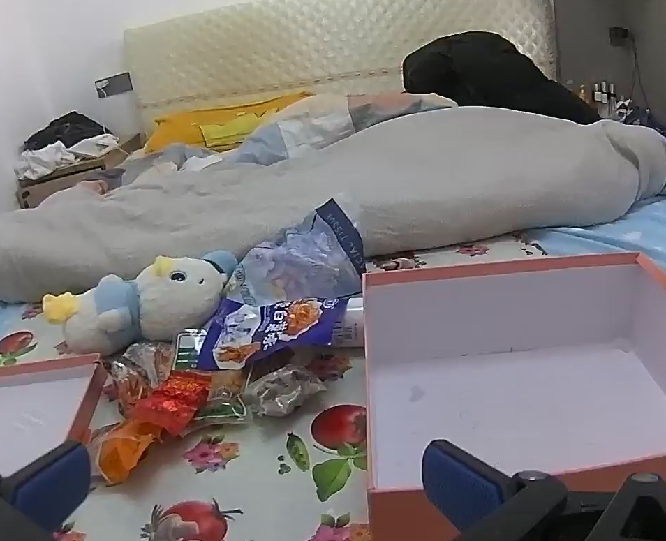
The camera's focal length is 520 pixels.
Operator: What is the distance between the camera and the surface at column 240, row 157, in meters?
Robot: The surface at column 240, row 157 sits about 1.198 m away.
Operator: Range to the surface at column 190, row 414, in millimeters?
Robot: The depth is 500 mm.
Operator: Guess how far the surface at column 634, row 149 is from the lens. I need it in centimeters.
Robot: Maybe 91.0 cm.
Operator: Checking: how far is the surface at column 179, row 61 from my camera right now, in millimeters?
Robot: I'd estimate 2012 mm.
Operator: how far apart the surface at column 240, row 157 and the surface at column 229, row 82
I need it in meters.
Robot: Roughly 1.009 m in a straight line.
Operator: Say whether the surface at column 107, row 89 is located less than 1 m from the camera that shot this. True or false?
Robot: False
